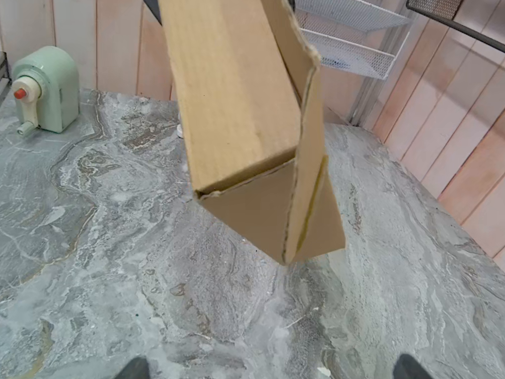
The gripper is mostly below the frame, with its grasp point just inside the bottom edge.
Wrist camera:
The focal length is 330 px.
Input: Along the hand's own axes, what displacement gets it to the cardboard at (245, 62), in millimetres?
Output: It's 13 mm to the left, 69 mm up and 79 mm forward.
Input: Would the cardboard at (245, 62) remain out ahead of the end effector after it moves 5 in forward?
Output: no
